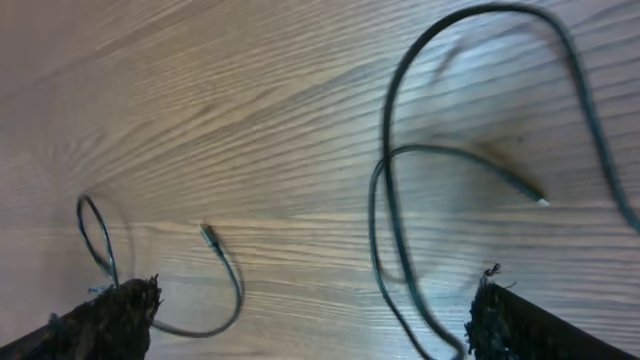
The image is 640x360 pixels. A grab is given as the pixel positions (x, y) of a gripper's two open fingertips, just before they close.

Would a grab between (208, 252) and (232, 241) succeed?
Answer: Yes

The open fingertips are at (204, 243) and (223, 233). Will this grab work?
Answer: Yes

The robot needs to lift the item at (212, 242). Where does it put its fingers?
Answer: [[208, 256], [228, 232]]

